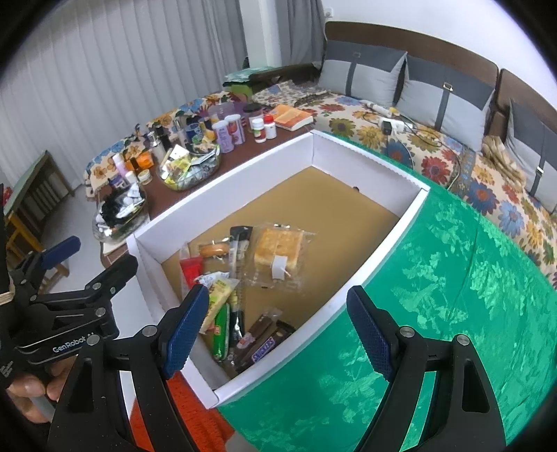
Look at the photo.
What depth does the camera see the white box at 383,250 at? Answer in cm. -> approximately 26.5cm
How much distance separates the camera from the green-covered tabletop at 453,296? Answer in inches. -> approximately 11.4in
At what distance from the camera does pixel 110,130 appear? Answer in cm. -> approximately 181.7cm
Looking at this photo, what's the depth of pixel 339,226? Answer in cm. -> approximately 42.5cm
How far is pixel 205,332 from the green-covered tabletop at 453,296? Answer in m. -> approximately 0.453m
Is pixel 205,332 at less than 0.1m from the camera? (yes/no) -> no
